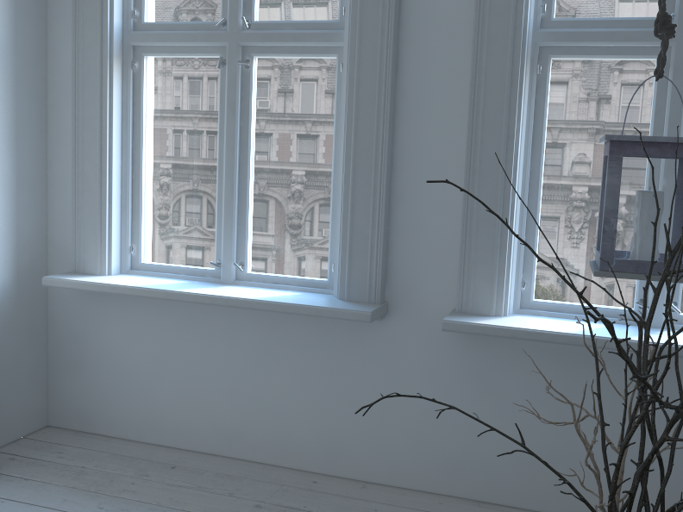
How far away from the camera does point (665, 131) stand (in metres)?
2.66

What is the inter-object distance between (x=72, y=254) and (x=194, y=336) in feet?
2.16

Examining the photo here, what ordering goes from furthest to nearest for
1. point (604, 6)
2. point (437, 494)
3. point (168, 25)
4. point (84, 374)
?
point (84, 374)
point (168, 25)
point (437, 494)
point (604, 6)

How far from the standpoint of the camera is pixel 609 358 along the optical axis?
2.77 m

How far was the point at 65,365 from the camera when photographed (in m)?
3.56

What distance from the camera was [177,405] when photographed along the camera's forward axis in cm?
339

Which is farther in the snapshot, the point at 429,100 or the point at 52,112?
the point at 52,112

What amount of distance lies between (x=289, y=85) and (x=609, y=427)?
71.9 inches

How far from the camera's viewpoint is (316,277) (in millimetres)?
3198

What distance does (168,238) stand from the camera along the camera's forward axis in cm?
341

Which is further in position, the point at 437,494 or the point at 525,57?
the point at 437,494

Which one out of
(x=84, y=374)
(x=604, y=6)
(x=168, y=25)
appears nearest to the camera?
(x=604, y=6)

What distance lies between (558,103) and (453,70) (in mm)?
409

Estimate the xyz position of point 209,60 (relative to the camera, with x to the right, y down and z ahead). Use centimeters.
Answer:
(-56, -83, 325)

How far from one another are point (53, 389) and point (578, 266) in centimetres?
243

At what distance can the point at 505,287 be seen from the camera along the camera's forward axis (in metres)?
2.83

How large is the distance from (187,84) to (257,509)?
1770 millimetres

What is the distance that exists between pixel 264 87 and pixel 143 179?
27.5 inches

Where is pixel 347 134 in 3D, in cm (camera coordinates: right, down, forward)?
(3, -47, 294)

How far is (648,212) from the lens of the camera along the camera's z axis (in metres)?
1.68

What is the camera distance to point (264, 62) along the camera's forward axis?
3173 mm

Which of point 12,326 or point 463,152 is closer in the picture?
point 463,152

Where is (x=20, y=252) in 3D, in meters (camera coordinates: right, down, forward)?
(-1.40, -0.02, 3.37)
